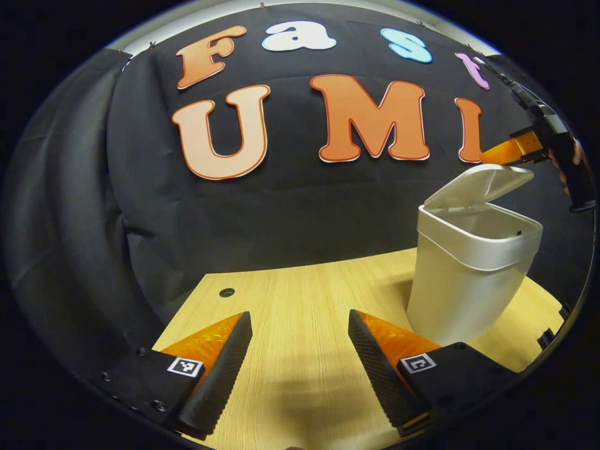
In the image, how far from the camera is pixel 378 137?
500 millimetres

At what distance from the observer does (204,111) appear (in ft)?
1.399

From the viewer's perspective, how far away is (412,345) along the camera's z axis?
0.254 ft

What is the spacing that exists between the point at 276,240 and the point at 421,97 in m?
0.728

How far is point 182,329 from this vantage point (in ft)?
1.372

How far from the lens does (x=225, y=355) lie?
77 millimetres

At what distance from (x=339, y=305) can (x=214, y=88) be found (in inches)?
30.47

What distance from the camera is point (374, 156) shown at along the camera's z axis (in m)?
0.528

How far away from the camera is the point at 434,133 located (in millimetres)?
480

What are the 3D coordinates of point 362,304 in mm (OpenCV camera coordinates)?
(171, 242, 484)

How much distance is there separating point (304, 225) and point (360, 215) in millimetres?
182

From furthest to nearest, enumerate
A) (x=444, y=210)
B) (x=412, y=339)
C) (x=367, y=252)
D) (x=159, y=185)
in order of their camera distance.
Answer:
(x=367, y=252)
(x=159, y=185)
(x=444, y=210)
(x=412, y=339)

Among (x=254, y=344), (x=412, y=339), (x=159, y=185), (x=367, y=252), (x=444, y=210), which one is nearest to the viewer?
(x=412, y=339)

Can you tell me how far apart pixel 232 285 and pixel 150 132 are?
62.7 centimetres

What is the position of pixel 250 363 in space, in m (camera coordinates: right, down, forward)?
(-0.108, 0.345, 0.331)

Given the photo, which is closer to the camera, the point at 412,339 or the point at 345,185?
the point at 412,339

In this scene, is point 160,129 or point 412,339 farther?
point 160,129

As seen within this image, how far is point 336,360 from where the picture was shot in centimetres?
32.1

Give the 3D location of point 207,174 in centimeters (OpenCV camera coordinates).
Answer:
(-26.2, -16.4, 51.2)

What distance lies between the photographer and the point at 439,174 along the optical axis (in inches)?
21.50

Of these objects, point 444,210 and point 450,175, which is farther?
point 450,175

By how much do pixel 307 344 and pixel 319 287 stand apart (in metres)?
0.231

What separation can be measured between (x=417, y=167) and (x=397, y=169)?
78 millimetres
